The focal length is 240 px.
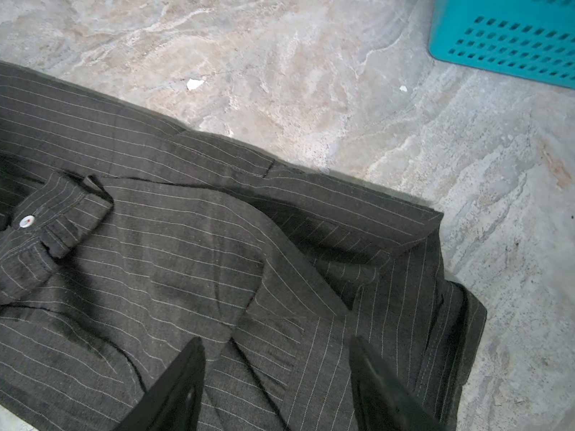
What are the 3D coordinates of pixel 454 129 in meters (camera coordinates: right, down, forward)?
(0.184, -0.090, 0.280)

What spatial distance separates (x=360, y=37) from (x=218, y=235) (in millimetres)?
291

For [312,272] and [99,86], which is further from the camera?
[99,86]

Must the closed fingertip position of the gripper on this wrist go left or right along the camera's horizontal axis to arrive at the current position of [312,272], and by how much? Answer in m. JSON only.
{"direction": "right", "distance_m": 0.025}

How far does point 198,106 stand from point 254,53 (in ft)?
0.31

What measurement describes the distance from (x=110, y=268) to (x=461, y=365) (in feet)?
1.05

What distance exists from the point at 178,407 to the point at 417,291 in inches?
8.55

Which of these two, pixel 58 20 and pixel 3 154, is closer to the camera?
pixel 3 154

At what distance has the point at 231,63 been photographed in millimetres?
294

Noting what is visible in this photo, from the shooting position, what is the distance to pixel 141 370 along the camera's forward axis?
19.6 centimetres

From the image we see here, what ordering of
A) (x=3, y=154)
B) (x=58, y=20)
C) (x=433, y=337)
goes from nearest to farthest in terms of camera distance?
(x=433, y=337), (x=3, y=154), (x=58, y=20)

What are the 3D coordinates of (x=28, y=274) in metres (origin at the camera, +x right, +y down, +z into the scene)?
(-0.240, 0.051, 0.210)

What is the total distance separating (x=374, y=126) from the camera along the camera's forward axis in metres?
0.28

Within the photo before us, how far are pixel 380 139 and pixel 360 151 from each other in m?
0.03

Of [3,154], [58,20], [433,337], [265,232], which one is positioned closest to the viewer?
[265,232]

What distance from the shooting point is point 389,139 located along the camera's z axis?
27.5 cm

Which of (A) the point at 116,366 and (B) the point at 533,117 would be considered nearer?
(A) the point at 116,366

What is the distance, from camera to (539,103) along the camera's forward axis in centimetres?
29.0

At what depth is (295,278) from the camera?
7.09 inches

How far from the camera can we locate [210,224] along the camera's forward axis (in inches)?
8.31

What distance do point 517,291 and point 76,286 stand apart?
0.42 metres

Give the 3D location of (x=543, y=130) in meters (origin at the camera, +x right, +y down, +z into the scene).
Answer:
(0.282, -0.089, 0.282)

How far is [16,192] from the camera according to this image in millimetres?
240

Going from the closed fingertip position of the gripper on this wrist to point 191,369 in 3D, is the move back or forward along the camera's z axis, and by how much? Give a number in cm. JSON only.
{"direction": "back", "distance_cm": 1.9}

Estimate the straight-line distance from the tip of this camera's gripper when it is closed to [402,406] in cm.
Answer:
4.8

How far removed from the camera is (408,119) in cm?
28.1

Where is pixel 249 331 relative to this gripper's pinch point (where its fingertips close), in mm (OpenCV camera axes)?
(-28, 50, 127)
